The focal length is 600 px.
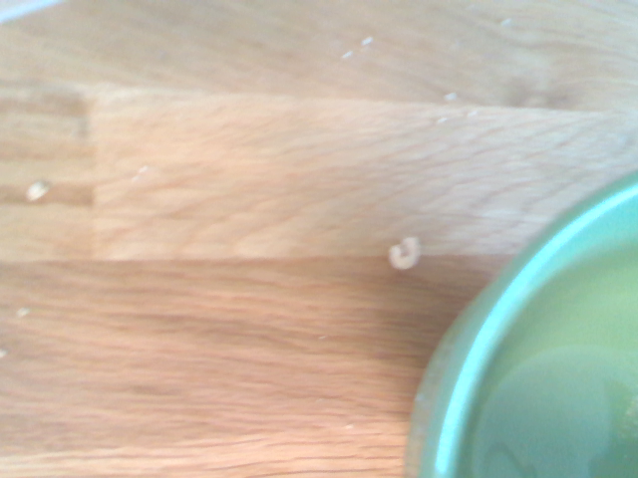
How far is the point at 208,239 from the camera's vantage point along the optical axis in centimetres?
17.5

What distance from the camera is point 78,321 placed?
0.536 feet

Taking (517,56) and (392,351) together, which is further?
(517,56)

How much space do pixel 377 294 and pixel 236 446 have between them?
60 millimetres

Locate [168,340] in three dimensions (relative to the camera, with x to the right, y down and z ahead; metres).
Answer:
(-0.042, 0.028, 0.169)

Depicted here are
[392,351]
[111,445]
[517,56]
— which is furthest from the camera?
[517,56]

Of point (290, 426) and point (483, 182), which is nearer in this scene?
point (290, 426)

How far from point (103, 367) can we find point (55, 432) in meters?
0.020

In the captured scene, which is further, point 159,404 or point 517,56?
point 517,56

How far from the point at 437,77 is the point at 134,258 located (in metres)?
0.113

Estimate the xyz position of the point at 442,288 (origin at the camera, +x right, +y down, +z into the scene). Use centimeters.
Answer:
(3.9, 1.5, 19.1)

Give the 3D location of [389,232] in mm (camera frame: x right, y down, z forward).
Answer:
(22, -3, 189)

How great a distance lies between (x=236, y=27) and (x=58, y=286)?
9.2 cm

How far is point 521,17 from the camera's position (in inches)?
8.34

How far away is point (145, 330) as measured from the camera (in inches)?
6.59

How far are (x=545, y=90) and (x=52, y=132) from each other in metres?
0.159

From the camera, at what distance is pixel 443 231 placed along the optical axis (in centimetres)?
19.3

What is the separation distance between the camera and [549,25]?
21.4cm

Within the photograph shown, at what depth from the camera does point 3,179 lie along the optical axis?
16.3 centimetres

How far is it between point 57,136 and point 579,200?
0.545ft

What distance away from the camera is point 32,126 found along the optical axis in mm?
167

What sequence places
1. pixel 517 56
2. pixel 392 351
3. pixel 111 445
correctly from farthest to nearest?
1. pixel 517 56
2. pixel 392 351
3. pixel 111 445

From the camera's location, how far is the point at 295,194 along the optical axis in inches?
7.20
